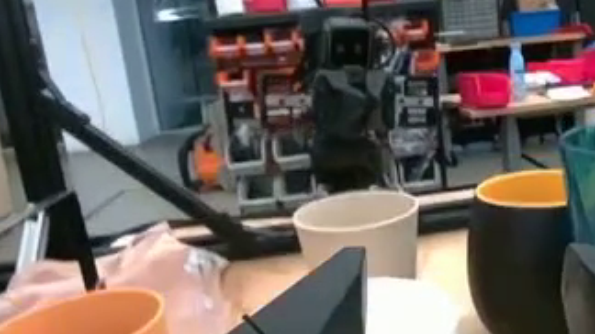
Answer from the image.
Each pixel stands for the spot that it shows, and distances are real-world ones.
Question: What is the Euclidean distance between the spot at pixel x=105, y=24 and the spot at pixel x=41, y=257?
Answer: 4.92 meters.

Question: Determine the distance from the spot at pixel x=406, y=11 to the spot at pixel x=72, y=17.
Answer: 3.81 meters.

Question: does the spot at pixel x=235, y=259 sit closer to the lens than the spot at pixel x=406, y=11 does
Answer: Yes.

